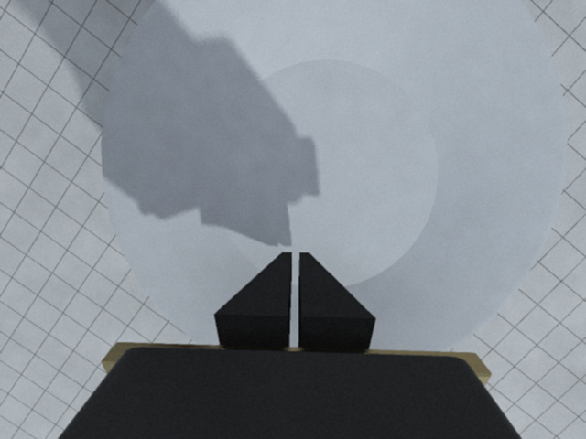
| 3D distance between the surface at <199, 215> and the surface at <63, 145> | 90 millimeters |
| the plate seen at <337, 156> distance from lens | 116 millimeters |
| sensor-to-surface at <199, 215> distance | 119 millimeters |
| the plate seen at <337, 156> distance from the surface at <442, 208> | 64 millimeters |
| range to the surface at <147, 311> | 135 millimeters |
